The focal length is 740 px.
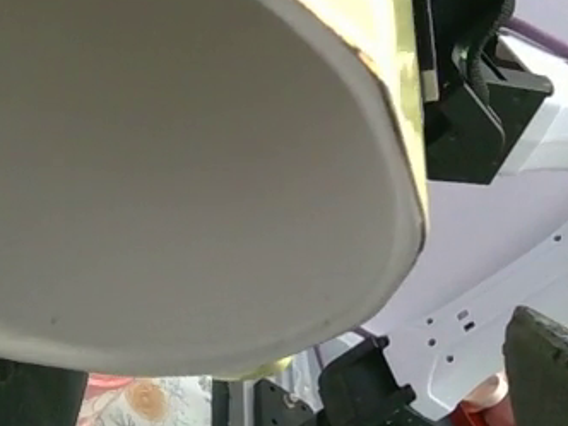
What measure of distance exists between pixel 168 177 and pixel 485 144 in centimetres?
24.3

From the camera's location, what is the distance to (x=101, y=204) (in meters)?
0.107

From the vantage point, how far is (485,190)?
856 mm

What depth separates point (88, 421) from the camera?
49.7 cm

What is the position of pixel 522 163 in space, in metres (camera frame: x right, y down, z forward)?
(0.120, -0.025, 0.366)

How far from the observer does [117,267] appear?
105mm

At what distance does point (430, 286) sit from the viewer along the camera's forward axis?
921 mm

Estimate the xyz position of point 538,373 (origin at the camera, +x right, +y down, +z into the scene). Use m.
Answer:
(0.043, 0.027, 0.123)

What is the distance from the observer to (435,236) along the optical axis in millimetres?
885

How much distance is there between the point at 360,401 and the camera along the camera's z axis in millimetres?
544

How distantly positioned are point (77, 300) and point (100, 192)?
1.6 cm

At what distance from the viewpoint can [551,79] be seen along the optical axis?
0.358 meters

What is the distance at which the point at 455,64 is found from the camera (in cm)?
30.5

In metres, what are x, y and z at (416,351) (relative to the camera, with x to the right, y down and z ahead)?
(0.098, 0.102, 0.539)
